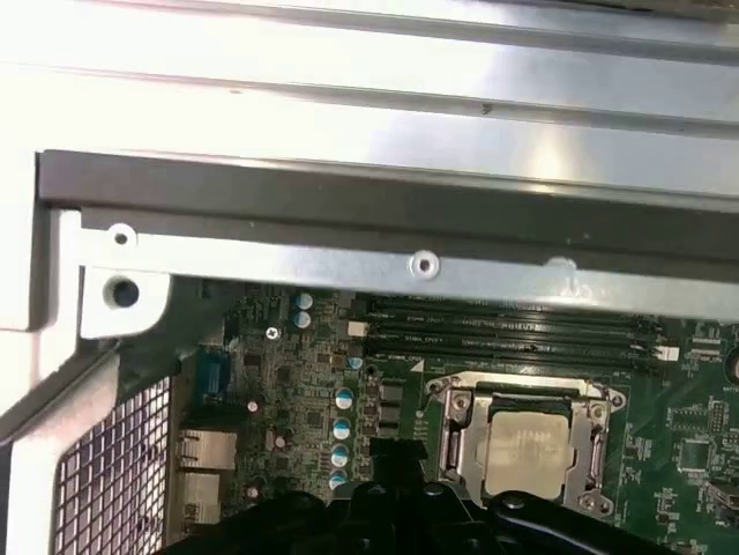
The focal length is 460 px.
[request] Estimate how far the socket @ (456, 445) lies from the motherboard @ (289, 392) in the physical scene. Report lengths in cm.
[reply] 8.8 centimeters
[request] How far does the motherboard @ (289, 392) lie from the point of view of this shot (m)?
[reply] 0.230 meters
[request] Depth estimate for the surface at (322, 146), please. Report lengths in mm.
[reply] 246 millimeters
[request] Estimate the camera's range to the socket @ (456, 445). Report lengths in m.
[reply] 0.228 meters
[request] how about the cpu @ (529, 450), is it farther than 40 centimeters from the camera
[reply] no
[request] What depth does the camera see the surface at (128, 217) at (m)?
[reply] 0.075 meters
